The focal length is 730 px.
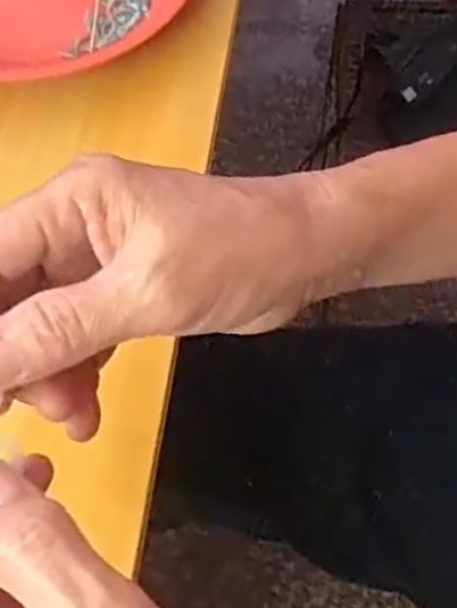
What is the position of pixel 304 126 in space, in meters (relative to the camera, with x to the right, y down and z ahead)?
(0.114, -0.270, 1.086)

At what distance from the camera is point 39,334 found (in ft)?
0.743

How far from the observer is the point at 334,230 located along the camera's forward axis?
249 mm

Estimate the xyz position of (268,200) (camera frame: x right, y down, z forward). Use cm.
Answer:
(1.4, -3.5, 24.3)

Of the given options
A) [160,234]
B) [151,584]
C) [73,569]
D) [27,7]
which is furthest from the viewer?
[151,584]

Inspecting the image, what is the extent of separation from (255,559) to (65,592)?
0.633 meters

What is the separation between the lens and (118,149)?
45.0 centimetres

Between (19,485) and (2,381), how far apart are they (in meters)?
0.031

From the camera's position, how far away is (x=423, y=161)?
0.268m

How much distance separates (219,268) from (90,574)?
0.089 m

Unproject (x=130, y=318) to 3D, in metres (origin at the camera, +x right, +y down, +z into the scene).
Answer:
(-0.029, 0.004, 0.227)

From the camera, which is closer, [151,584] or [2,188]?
[2,188]

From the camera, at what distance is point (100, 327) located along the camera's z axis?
0.743ft

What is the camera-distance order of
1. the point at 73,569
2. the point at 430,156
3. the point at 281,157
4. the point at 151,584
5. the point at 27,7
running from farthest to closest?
the point at 281,157
the point at 151,584
the point at 27,7
the point at 430,156
the point at 73,569

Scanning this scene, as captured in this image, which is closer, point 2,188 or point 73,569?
point 73,569

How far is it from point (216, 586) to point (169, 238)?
2.089ft

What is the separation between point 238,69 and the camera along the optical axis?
3.577 feet

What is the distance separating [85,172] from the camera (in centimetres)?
23.6

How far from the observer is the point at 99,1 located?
44.7 centimetres

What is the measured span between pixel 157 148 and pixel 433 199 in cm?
23.4

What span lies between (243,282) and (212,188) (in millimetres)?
34

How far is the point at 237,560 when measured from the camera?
797 millimetres
